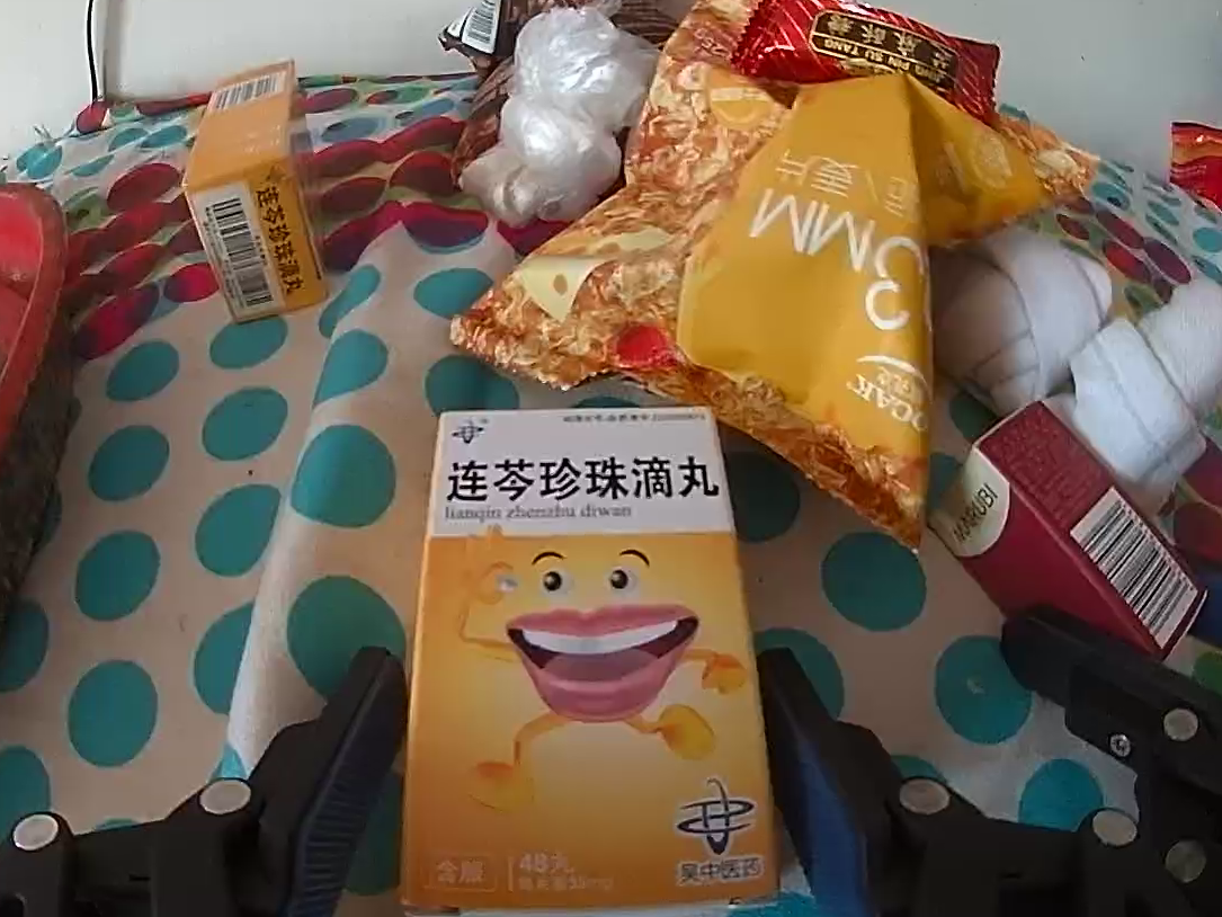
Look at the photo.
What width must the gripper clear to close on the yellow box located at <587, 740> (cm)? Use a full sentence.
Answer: The real-world width of the yellow box located at <587, 740> is close to 5.0 centimetres.
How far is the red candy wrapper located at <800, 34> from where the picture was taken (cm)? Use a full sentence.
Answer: The distance between the lens and the red candy wrapper located at <800, 34> is 13.3 centimetres.
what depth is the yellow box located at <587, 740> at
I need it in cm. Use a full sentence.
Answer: Along the camera's viewing axis, the yellow box located at <587, 740> is 9.1 centimetres out.
